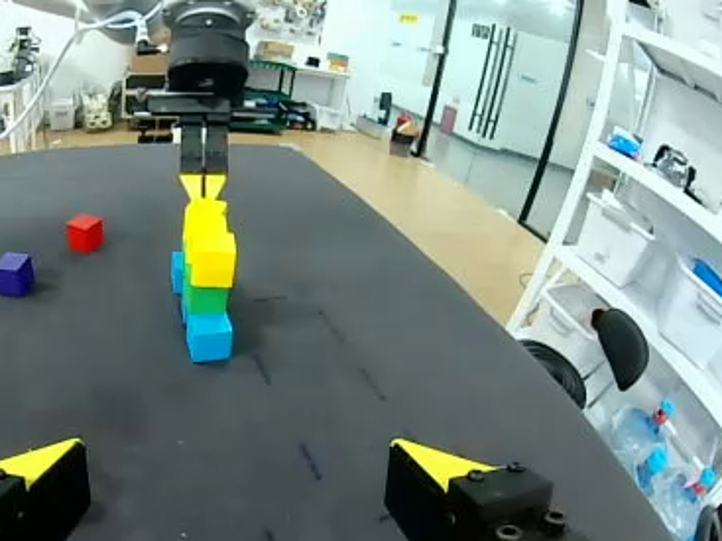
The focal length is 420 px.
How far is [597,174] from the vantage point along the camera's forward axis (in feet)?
8.422

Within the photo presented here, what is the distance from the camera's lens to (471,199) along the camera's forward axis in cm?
368.5

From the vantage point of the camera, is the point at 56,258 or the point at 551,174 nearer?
the point at 56,258

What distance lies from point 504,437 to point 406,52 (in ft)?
16.264

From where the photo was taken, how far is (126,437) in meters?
0.219

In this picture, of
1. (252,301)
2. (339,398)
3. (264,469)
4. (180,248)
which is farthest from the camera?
(180,248)

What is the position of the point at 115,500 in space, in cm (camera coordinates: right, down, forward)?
(-13.3, 13.3, 18.0)

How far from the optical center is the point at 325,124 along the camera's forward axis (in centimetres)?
452.7

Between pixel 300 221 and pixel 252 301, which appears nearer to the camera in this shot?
pixel 252 301

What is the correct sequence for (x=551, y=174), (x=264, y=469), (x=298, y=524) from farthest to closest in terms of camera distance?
(x=551, y=174), (x=264, y=469), (x=298, y=524)

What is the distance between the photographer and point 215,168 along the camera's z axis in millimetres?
357

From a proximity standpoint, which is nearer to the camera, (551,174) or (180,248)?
(180,248)

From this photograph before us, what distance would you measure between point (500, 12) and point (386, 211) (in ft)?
8.218

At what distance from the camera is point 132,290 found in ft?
1.126

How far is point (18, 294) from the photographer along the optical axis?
282 millimetres

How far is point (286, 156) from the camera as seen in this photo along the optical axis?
2.658ft

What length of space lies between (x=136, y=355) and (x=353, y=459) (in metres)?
0.180

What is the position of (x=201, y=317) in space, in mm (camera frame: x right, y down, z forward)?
(-118, 35, 293)

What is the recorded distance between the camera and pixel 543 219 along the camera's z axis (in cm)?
342.8

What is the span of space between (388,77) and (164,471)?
17.090ft

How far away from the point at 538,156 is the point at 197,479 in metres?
3.793

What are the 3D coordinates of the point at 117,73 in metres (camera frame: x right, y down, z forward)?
(-2.290, -2.064, 3.318)

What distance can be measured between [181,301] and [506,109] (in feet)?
12.947
